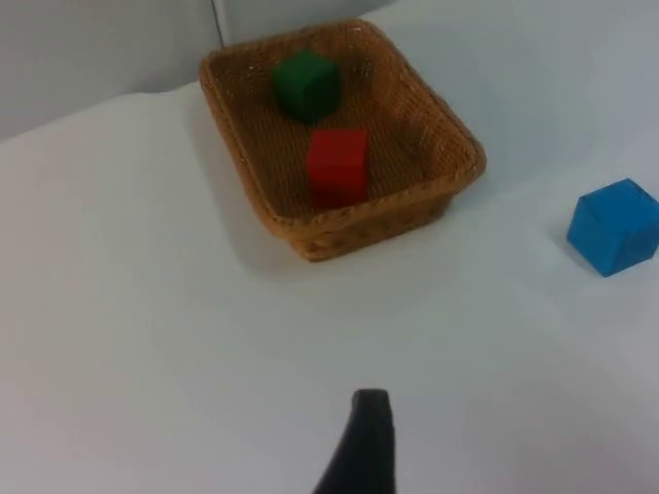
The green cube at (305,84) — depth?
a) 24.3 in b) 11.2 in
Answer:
a
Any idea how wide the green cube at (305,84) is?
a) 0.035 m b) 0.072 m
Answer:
b
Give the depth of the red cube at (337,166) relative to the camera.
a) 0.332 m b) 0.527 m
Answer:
b
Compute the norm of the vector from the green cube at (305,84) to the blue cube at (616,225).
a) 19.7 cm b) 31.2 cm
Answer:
b
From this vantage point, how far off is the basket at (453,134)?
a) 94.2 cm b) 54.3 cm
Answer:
b
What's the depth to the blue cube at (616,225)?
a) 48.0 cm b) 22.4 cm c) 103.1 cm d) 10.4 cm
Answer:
a
